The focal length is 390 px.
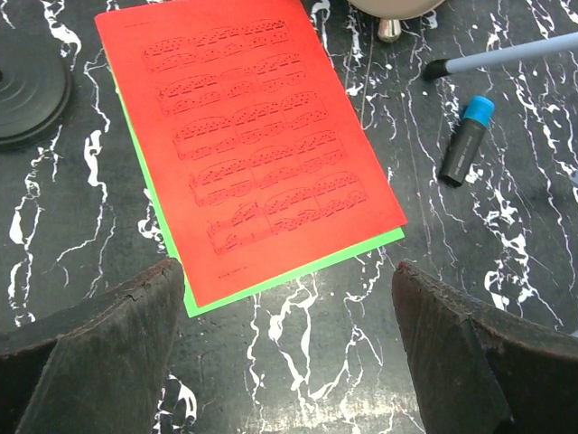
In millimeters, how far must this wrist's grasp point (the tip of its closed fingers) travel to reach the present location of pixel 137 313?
60

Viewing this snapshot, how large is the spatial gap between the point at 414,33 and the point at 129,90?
1.031 ft

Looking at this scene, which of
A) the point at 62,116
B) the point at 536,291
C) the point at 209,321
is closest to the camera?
the point at 209,321

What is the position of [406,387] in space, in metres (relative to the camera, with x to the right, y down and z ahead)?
(0.102, 0.148, 0.334)

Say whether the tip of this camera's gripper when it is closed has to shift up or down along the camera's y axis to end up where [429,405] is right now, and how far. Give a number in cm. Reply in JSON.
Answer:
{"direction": "down", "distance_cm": 3.4}

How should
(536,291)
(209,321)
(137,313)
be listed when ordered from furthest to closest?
(536,291)
(209,321)
(137,313)

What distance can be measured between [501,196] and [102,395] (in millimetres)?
418

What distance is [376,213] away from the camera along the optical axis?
0.37 m

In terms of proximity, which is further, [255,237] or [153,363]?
[255,237]

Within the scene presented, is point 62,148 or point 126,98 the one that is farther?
point 126,98

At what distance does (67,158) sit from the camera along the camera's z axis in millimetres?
336

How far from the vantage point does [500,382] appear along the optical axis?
7.1 cm

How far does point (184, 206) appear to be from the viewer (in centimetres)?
34.3

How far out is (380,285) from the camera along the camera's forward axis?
1.164ft

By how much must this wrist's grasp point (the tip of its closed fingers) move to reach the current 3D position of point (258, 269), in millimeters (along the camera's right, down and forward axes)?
(-25, 27, 190)

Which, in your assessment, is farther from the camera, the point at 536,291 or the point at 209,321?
the point at 536,291

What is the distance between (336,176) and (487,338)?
12.05 inches

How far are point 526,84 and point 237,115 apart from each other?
342mm

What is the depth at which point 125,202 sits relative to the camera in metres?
0.34

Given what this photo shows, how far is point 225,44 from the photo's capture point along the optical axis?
39.4cm

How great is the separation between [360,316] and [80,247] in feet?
0.80

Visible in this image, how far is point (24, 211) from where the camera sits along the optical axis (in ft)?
1.05

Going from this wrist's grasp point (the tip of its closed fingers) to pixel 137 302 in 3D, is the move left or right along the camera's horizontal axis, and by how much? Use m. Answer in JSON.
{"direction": "left", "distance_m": 0.039}

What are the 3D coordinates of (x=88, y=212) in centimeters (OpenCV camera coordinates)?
(-16.8, -0.4, 32.8)

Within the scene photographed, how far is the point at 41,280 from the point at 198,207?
0.14m

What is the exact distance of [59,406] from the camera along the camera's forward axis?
7.0cm

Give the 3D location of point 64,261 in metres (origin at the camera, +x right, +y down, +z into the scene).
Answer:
(-0.181, 0.036, 0.314)
